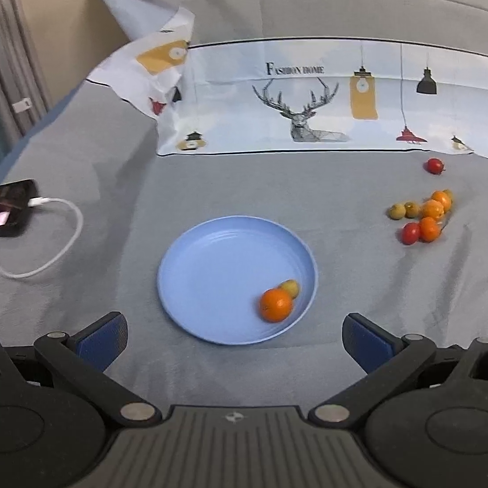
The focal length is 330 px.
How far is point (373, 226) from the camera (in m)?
0.482
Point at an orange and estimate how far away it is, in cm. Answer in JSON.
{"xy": [276, 304], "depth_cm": 36.6}
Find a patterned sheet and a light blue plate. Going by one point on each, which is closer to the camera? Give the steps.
Patterned sheet: pixel (336, 107), depth ≈ 69.1 cm
Light blue plate: pixel (198, 250), depth ≈ 45.3 cm
Depths: 45.3 < 69.1
Answer: light blue plate
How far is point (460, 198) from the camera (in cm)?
50.5
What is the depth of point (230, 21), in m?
0.599
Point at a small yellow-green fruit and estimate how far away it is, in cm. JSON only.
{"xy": [290, 288], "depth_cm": 39.0}
